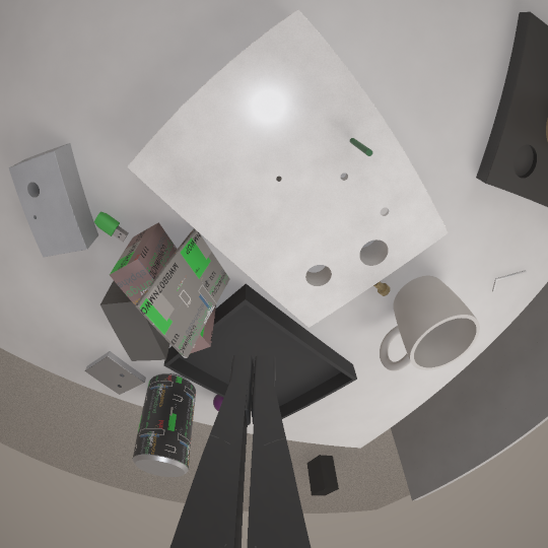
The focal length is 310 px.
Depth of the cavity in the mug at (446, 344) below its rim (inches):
3
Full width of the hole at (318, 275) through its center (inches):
1
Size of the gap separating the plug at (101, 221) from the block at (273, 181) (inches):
2
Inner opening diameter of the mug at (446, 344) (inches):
3
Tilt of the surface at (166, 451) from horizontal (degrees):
90
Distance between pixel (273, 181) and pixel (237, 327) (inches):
7
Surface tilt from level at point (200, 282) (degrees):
68
